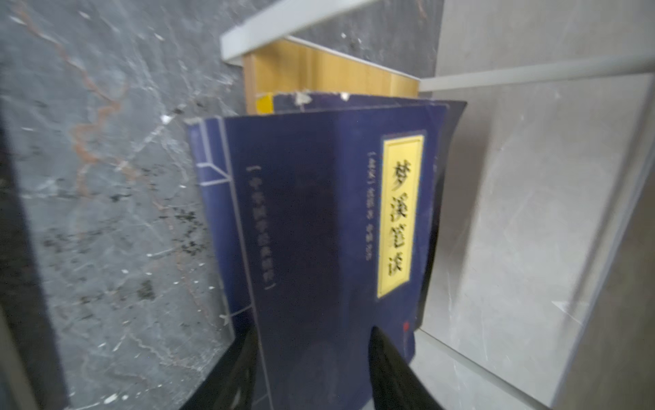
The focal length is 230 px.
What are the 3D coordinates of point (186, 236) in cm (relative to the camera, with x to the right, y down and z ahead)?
(-8.2, 1.8, 14.6)

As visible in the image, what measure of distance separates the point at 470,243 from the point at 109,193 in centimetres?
45.5

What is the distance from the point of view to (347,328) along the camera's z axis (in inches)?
5.17

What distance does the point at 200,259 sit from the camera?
0.156 metres

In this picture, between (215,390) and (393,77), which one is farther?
(393,77)

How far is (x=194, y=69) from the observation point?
13.0 cm

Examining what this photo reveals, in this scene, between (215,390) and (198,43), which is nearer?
(215,390)

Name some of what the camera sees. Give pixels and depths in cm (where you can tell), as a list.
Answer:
- thin navy paperback (311, 231)
- yellow label (402, 213): 14.1 cm

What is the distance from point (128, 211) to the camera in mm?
123

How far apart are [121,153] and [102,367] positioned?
0.113 metres

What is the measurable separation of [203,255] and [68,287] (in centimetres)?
6.4

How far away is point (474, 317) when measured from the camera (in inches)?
15.87

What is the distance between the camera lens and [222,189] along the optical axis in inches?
2.88

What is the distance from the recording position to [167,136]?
0.419ft

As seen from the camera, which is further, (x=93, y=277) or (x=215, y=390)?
(x=93, y=277)

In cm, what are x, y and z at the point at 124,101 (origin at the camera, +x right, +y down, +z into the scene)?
(-9.4, -4.8, 11.3)

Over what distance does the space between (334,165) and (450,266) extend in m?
0.408

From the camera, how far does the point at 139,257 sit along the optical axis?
13.1cm
